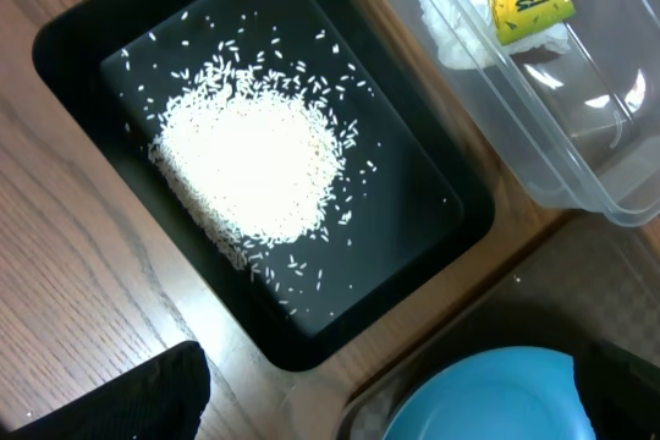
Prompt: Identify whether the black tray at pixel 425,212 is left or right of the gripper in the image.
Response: right

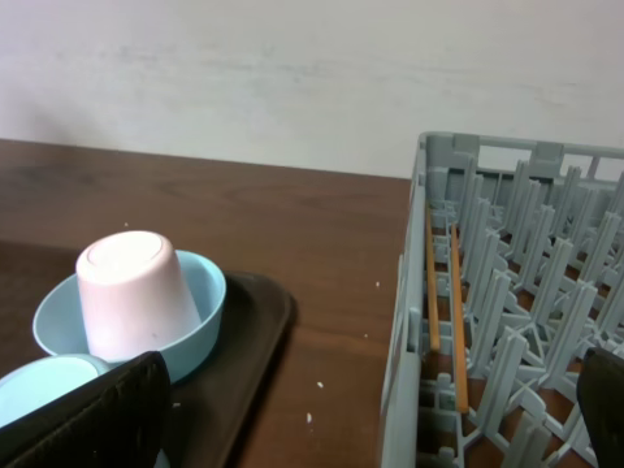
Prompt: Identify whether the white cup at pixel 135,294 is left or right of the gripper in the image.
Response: left

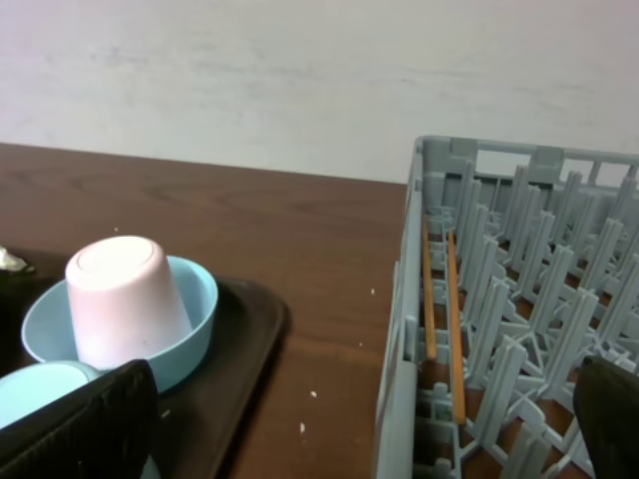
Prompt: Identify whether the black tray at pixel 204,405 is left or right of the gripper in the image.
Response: left

